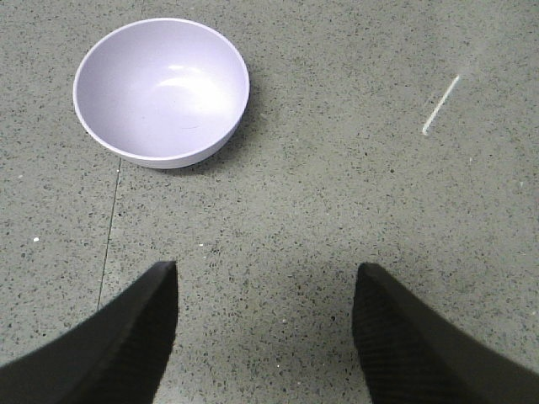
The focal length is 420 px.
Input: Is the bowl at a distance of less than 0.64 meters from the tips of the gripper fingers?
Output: yes
